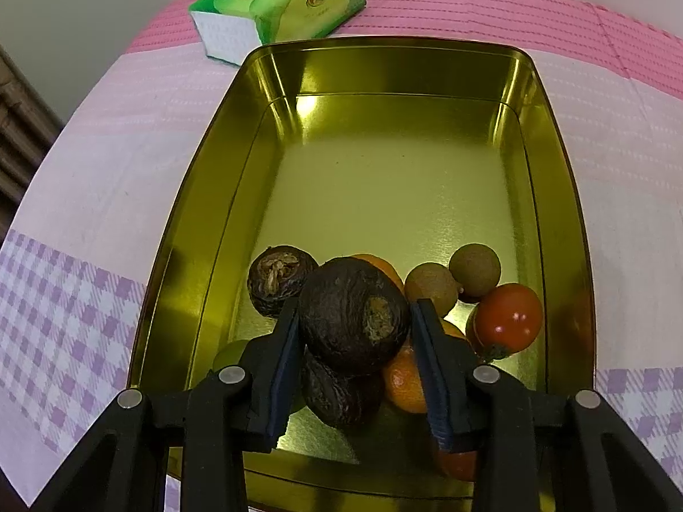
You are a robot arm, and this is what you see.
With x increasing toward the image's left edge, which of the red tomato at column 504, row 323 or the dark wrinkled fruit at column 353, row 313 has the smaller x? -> the red tomato
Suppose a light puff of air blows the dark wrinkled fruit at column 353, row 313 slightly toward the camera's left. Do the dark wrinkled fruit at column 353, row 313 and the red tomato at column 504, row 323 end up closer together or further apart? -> further apart
